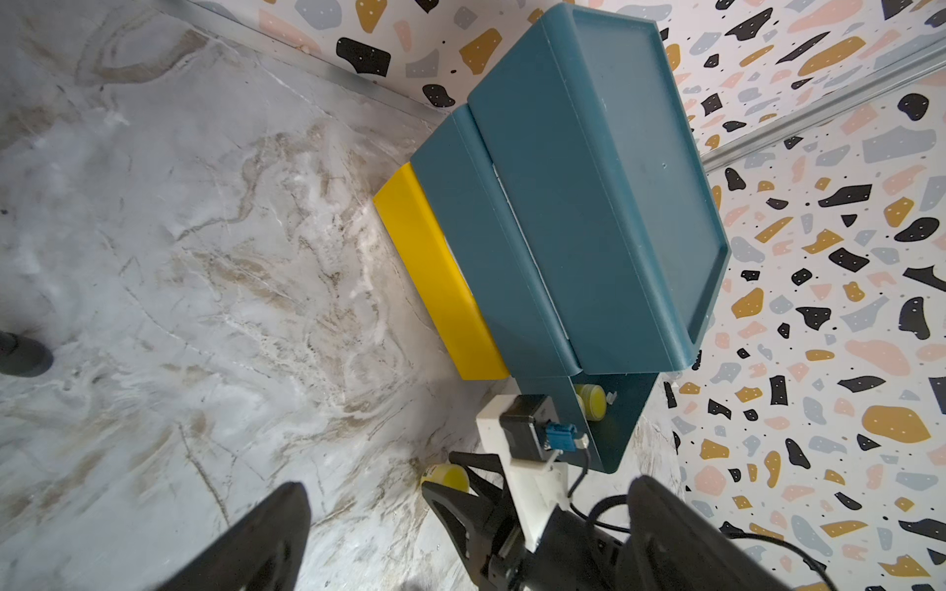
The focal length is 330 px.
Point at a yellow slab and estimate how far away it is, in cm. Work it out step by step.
Position in the image: (402, 204)
Opposite edges: (390, 179), (486, 379)
Apparent size = √((486 − 390)² + (379 − 179)²) = 222 px
True size ≈ 19.8 cm
Distance = focal length × true size ÷ apparent size = 330 × 19.8 ÷ 222 = 29.4 cm
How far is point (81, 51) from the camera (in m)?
0.22
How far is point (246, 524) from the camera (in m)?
0.07
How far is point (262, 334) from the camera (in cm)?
25.8
